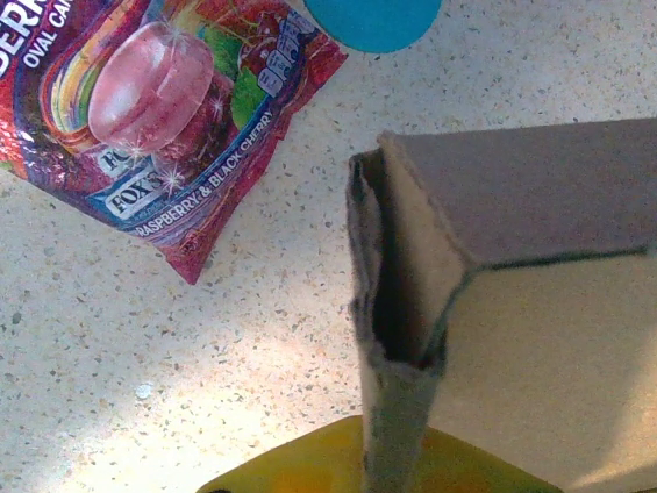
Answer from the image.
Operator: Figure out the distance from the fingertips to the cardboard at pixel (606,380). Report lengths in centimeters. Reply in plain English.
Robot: 6.5cm from the fingertips.
